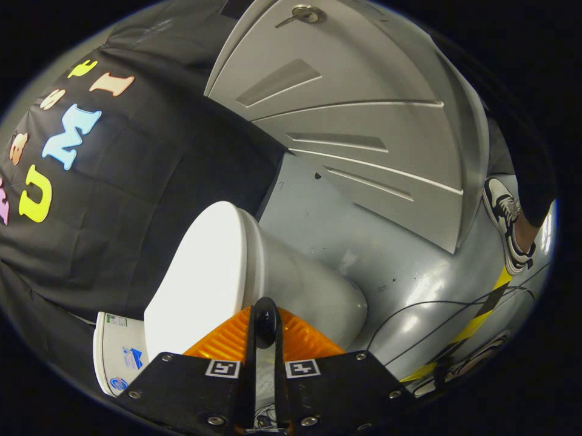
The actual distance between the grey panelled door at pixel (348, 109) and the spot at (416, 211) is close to 22.0 centimetres.
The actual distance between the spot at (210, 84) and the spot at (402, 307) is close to 63.7 centimetres.
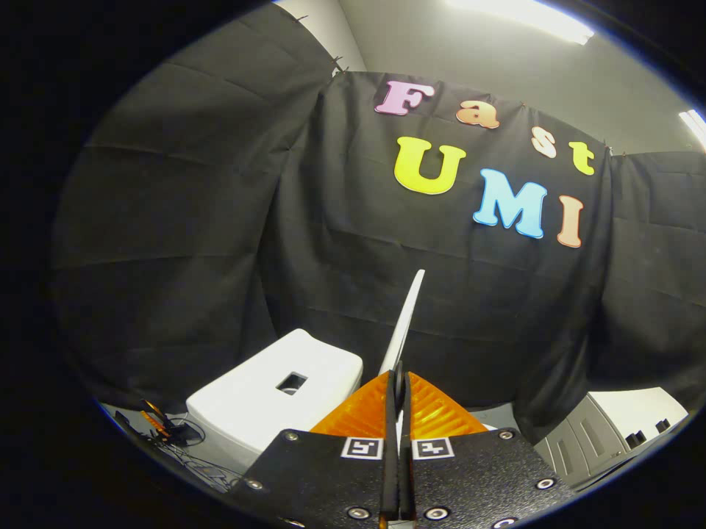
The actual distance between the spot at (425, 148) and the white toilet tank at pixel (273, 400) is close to 124.9 centimetres.
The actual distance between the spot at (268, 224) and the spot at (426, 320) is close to 86.1 centimetres.
